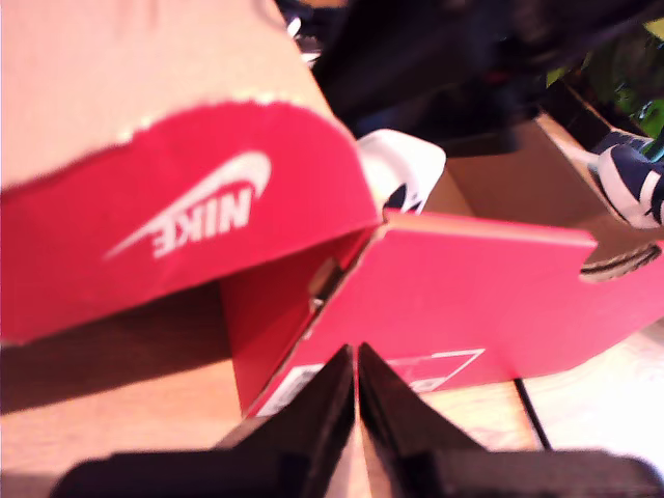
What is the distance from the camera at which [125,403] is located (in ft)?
0.56

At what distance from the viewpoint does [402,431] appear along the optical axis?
0.09m

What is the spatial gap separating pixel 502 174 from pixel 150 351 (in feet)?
0.88

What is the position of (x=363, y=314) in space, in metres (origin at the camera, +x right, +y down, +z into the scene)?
(0.006, 0.017, 0.141)

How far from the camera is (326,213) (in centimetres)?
9.8

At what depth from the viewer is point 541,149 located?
320mm

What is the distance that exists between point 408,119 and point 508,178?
19.6 cm

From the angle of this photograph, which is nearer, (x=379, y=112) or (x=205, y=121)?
(x=205, y=121)

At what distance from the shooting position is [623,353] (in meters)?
0.35

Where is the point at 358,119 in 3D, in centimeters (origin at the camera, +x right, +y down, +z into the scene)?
(0.5, -5.0, 16.8)

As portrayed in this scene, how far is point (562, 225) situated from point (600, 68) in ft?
1.40

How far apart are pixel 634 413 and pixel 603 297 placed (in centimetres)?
16.3

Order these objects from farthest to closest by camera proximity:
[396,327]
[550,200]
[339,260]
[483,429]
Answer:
1. [550,200]
2. [483,429]
3. [396,327]
4. [339,260]

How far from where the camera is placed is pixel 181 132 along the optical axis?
0.07 metres

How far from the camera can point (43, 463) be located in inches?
5.84

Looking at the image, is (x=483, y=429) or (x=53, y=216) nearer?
(x=53, y=216)

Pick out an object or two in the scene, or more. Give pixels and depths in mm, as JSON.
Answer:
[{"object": "shoebox", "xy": [489, 291], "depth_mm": 156}]

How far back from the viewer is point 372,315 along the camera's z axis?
14.4cm
